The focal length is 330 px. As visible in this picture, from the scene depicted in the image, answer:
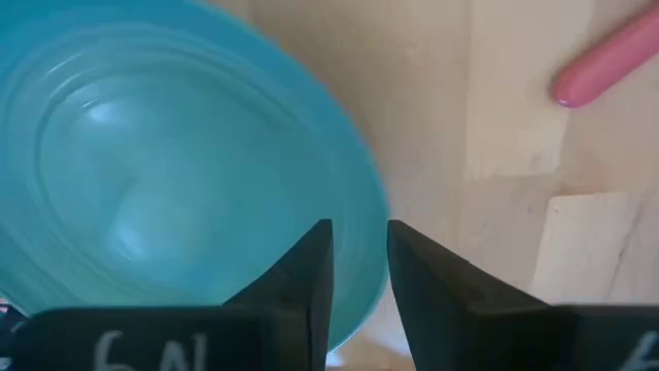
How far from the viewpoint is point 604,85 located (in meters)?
0.145

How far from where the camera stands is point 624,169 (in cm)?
16.9

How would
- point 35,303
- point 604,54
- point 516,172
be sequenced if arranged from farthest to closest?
point 35,303
point 516,172
point 604,54

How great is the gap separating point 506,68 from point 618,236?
0.411ft

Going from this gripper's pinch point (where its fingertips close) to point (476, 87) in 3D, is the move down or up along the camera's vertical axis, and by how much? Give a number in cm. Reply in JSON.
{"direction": "up", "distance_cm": 6.4}

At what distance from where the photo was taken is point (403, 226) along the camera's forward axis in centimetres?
10.1

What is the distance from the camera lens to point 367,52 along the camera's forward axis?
15.0 centimetres

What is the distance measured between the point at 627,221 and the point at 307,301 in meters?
0.210

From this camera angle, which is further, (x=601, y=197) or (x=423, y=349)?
(x=601, y=197)

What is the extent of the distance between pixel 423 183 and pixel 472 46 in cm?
7.0

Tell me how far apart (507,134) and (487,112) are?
0.016 m

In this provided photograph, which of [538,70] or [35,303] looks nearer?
[538,70]

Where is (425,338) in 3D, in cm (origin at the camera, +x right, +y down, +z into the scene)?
(2.2, 3.5, 7.6)

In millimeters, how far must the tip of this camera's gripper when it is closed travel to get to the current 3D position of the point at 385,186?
78

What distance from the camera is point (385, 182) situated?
0.182 m

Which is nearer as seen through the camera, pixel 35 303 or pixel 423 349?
pixel 423 349

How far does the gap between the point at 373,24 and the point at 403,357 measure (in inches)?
9.15

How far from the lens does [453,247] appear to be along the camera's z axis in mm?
200

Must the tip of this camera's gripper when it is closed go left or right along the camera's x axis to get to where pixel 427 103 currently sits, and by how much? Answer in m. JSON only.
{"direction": "right", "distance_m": 0.037}

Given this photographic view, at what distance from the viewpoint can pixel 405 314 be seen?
0.090 metres

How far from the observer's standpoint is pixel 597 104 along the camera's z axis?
0.154m

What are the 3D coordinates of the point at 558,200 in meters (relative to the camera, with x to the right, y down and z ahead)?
(0.125, 0.008, 0.180)

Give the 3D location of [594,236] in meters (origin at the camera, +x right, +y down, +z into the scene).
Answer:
(0.153, 0.029, 0.190)

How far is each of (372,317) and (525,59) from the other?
18.3cm

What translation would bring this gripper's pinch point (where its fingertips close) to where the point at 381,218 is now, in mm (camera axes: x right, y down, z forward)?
(17, -1, 66)

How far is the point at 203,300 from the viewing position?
21.0 centimetres

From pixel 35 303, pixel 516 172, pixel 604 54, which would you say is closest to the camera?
pixel 604 54
